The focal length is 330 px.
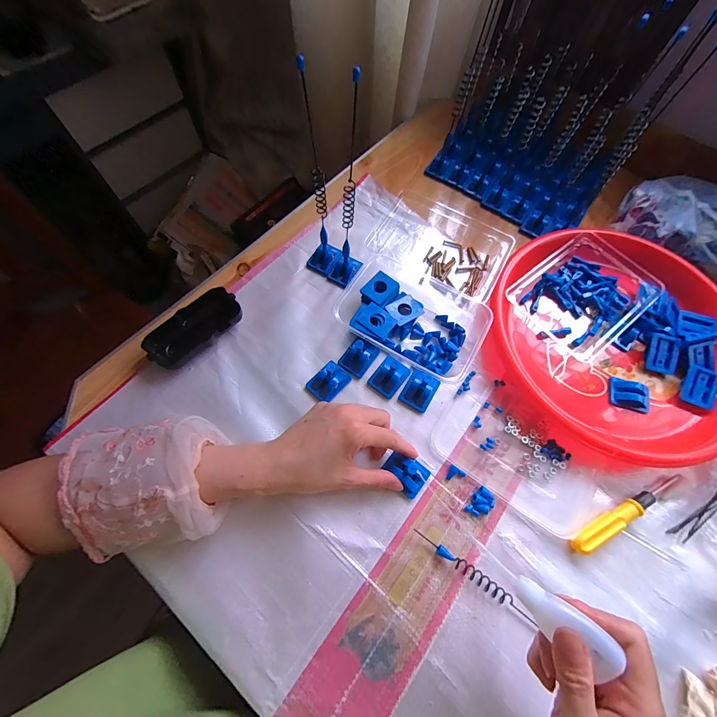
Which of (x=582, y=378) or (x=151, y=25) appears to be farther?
(x=151, y=25)

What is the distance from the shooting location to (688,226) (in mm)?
435

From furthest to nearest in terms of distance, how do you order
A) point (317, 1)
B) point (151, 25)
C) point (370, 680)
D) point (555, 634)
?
point (151, 25), point (317, 1), point (370, 680), point (555, 634)

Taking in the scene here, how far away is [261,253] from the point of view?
0.45 metres

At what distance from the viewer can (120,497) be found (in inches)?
9.99

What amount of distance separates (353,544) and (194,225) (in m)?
1.07

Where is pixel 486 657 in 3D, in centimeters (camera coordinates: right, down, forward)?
(11.3, 26.4, 28.9)

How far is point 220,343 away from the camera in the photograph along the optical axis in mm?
391

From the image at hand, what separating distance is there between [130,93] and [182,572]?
41.22 inches

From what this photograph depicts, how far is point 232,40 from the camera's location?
0.84 metres

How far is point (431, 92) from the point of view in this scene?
58.7 cm

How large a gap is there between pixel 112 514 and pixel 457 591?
304 millimetres

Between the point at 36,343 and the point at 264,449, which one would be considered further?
the point at 36,343

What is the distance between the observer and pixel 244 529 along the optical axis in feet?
1.04

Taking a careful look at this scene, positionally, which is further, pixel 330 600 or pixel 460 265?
pixel 460 265

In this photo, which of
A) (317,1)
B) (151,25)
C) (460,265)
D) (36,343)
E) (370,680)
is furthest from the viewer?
(36,343)

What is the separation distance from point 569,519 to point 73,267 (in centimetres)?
116.7

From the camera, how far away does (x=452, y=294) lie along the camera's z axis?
440 millimetres

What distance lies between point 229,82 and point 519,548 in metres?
1.23

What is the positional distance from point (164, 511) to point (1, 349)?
3.239 ft

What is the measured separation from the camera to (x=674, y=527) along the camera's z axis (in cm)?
33.4

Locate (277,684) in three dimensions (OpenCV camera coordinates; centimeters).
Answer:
(-6.7, 27.3, 27.4)

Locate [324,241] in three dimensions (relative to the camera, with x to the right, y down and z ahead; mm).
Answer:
(-43, -148, 415)
